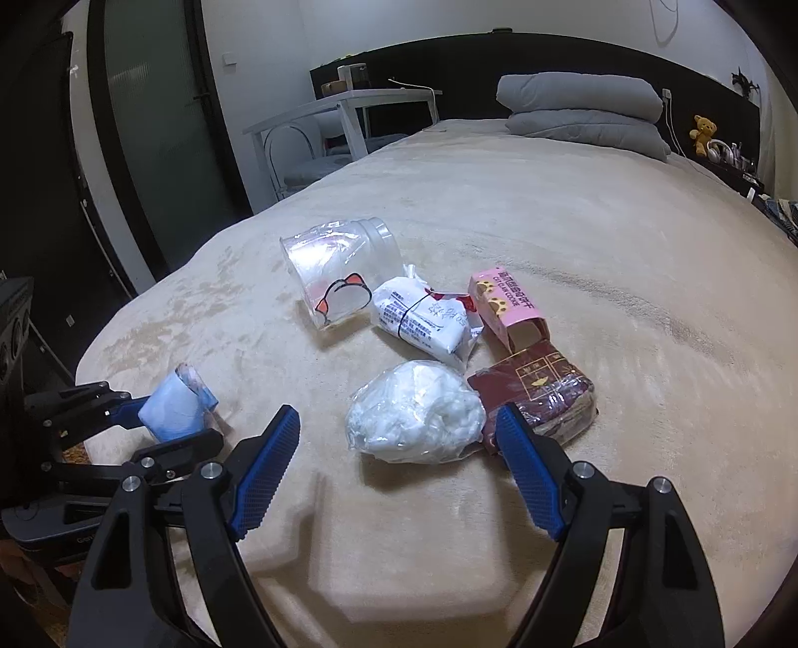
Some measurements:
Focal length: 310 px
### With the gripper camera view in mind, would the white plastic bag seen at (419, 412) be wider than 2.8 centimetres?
Yes

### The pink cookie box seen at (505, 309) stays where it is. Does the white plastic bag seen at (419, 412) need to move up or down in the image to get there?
Up

